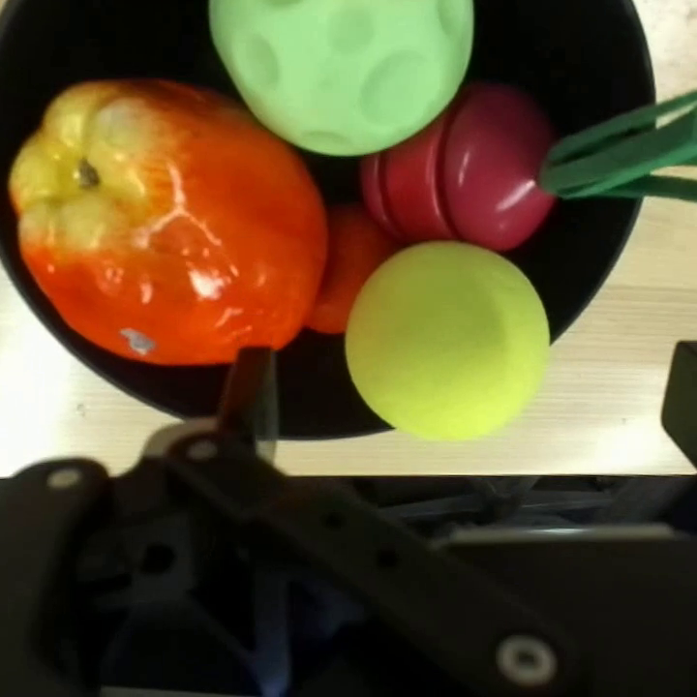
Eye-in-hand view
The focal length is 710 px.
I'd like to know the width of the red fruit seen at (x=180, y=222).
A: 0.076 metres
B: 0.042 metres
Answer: A
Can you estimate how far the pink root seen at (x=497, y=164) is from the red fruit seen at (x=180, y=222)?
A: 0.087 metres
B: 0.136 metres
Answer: A
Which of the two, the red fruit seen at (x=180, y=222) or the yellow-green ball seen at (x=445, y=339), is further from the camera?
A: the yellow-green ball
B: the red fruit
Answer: A
